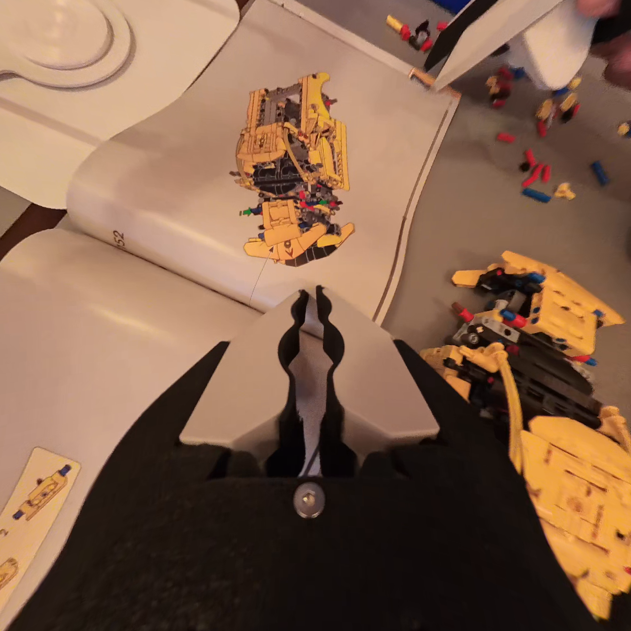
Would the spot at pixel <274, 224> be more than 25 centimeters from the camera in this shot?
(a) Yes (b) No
b
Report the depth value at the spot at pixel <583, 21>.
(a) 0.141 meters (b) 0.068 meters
a
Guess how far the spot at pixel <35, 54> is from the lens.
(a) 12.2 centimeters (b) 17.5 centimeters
b
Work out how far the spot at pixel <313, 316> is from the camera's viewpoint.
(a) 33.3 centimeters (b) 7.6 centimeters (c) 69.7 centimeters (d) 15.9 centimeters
d
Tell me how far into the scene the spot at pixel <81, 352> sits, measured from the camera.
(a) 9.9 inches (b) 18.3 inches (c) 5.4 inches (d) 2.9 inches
c
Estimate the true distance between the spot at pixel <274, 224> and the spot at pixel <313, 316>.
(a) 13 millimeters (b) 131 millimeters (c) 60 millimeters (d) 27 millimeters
c
